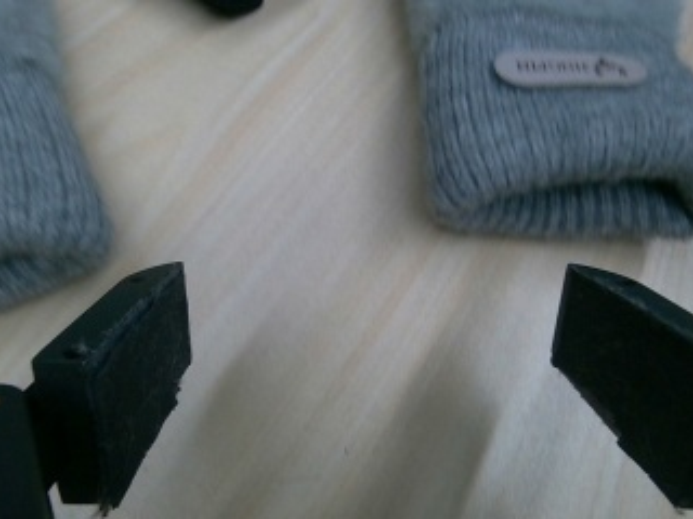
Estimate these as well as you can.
The photo places the surface at (427, 156) at a depth of 0.13 meters.
Relative to the camera, the labelled cuff at (574, 141) sits at a depth of 0.11 meters.
Measured from the camera, the surface at (280, 461) is 0.11 meters away.
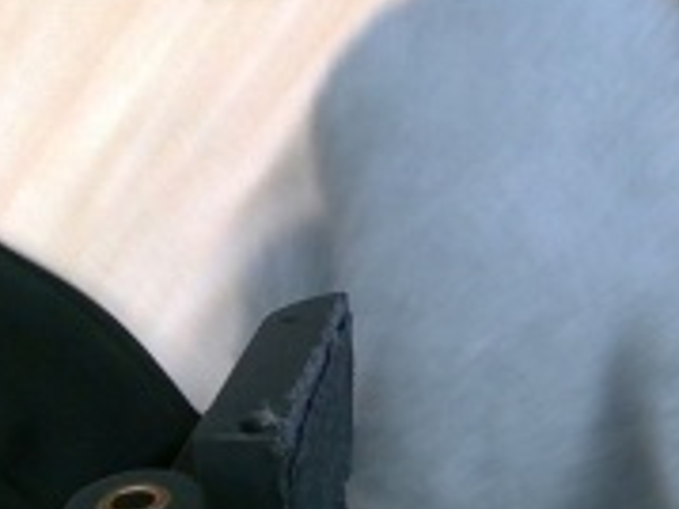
The photo places the slipper at (525, 195) at a depth of 0.15 meters.
Relative to the camera, the surface at (601, 362) sits at a depth of 0.12 meters.
Measured from the camera, the surface at (191, 282) is 0.21 meters away.
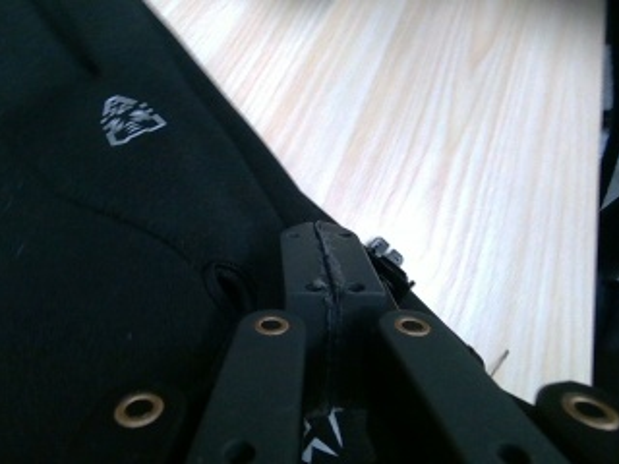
The photo places the small silver logo at (130, 118) at a depth of 0.12 meters.
Relative to the camera, the black gloves at (12, 194) sit at a depth of 0.09 meters.
Measured from the camera, the surface at (463, 198) is 0.16 meters away.
